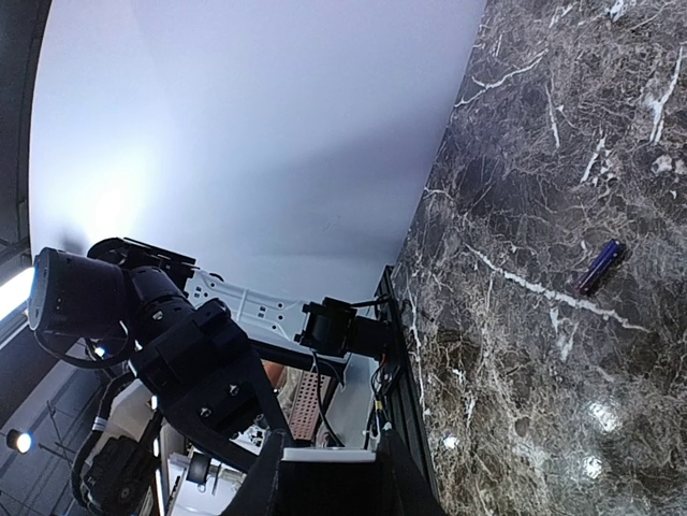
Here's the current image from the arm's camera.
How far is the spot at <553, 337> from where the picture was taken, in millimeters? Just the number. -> 227
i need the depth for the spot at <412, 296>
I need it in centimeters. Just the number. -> 56.2
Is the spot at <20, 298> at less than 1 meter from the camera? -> yep
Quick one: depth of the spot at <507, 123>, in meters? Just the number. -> 0.377
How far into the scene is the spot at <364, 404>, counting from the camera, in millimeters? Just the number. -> 625
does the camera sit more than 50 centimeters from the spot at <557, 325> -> nope
